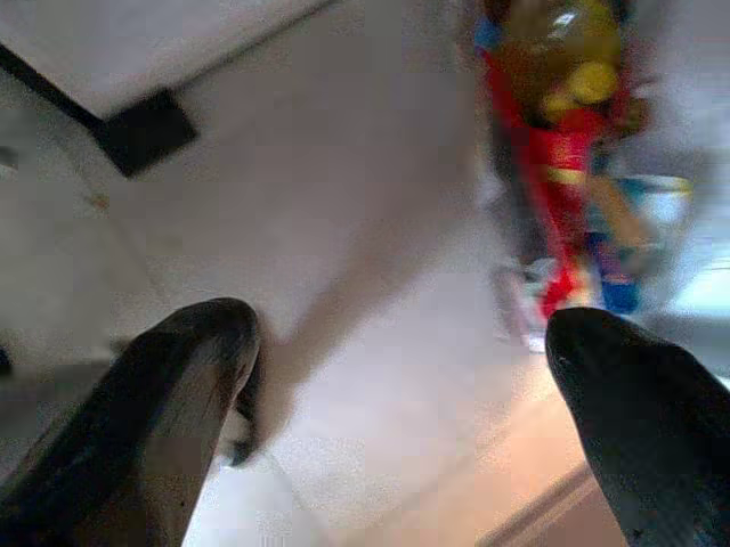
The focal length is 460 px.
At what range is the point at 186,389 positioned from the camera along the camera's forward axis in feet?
0.222

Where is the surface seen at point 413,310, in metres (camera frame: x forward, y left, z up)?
(0.661, -0.069, -0.061)

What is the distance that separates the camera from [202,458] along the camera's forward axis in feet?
0.252

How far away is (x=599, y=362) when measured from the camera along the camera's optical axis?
0.081 m

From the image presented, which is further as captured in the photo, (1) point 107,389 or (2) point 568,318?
(2) point 568,318

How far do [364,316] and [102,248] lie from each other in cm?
36.3

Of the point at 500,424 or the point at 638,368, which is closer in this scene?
the point at 638,368

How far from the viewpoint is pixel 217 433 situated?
0.279 ft

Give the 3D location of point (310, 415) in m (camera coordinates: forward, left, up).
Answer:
(0.647, 0.076, -0.206)

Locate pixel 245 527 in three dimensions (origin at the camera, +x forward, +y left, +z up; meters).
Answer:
(0.640, 0.165, -0.360)

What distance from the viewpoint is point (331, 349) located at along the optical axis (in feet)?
2.122

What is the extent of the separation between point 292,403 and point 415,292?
0.233m

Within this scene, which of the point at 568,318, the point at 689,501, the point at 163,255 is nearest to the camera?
the point at 689,501

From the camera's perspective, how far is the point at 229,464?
2.099 ft

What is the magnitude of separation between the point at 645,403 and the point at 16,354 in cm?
73.7

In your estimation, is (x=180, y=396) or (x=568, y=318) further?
(x=568, y=318)

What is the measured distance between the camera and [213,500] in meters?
0.633

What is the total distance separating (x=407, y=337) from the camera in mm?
661

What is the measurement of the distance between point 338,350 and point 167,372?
592 mm

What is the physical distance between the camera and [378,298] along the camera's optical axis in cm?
65.6

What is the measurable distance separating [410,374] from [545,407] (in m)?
0.211

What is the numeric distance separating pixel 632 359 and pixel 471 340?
61.3 cm

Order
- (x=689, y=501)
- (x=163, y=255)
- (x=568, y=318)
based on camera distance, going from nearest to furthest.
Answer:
(x=689, y=501)
(x=568, y=318)
(x=163, y=255)
